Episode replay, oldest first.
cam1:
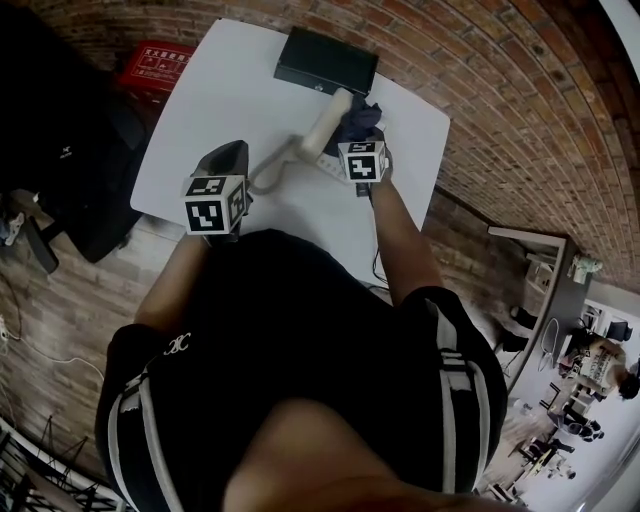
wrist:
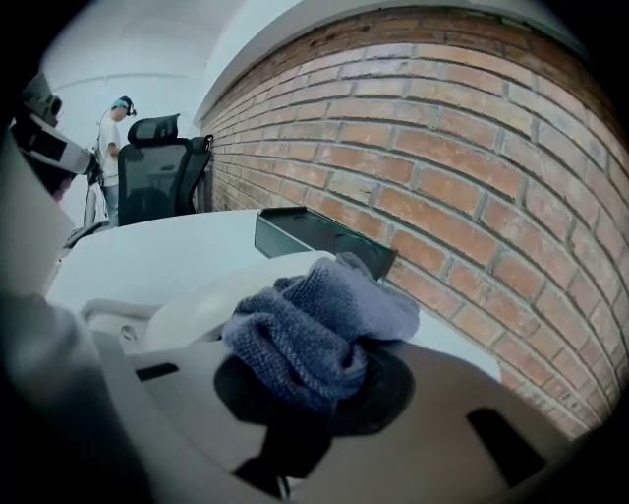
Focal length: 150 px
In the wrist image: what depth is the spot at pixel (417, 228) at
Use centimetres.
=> Roughly 23.7 centimeters.
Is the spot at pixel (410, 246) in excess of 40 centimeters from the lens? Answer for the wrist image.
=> No.
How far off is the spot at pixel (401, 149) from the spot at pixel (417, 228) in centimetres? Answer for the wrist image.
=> Roughly 14.9 centimeters.
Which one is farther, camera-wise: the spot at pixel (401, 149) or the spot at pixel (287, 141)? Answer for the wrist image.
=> The spot at pixel (287, 141).
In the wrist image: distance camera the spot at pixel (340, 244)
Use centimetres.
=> Roughly 24.5 centimeters.
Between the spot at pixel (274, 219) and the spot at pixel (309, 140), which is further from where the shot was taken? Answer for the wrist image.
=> The spot at pixel (309, 140).
